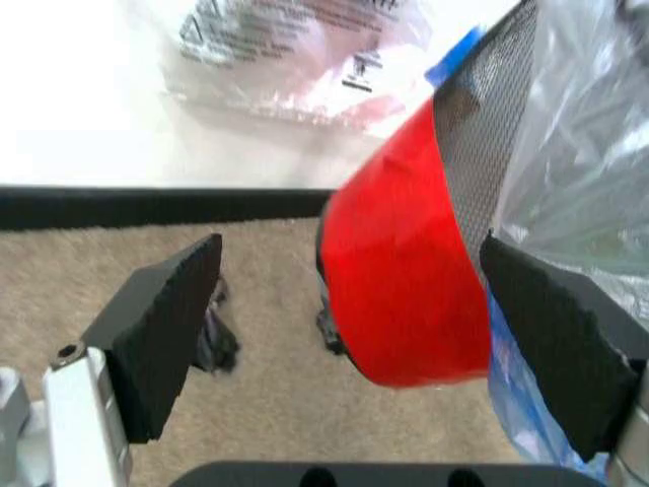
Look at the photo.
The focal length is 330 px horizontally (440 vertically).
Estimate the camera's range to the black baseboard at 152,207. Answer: approx. 44.6 centimeters
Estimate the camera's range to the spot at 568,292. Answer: approx. 8.6 centimeters
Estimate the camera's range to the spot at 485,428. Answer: approx. 53.2 centimeters
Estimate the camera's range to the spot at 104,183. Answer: approx. 39.6 centimeters
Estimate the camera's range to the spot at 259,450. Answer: approx. 37.2 centimeters
